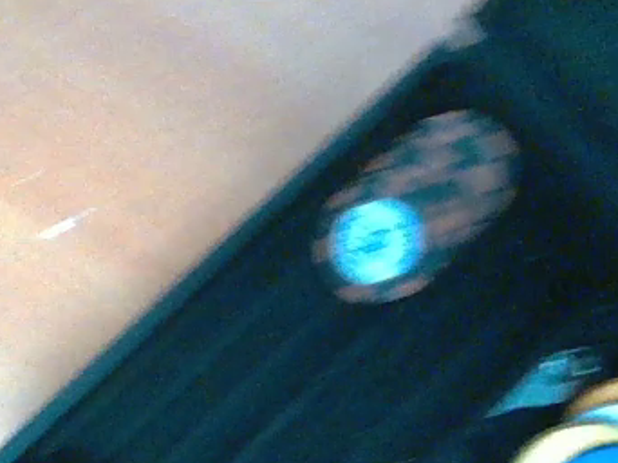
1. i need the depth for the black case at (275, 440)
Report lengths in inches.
That's 9.4 in.
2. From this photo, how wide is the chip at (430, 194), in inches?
I'd say 1.6 in.
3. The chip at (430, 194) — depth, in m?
Roughly 0.220 m.
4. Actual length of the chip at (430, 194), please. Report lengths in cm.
About 7.2 cm, I think.
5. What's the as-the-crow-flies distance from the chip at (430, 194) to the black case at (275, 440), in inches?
I get 3.7 in.
